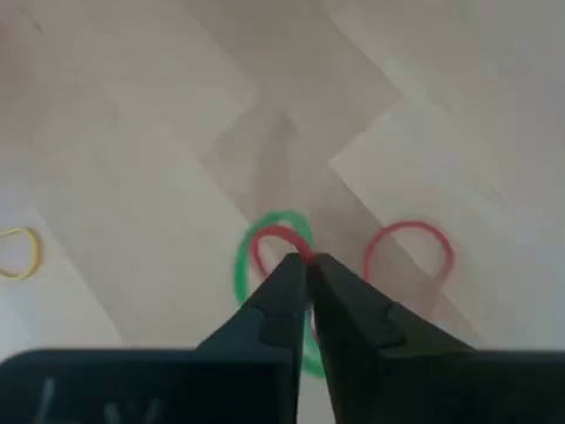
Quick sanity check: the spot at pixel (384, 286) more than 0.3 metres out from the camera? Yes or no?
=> No.
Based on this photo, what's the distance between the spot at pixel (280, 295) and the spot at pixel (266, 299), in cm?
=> Around 0.4 centimetres, point to point.
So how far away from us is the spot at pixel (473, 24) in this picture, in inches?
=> The depth is 6.8 inches.
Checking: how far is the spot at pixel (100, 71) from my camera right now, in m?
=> 0.215 metres.
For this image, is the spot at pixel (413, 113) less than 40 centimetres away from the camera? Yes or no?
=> Yes.
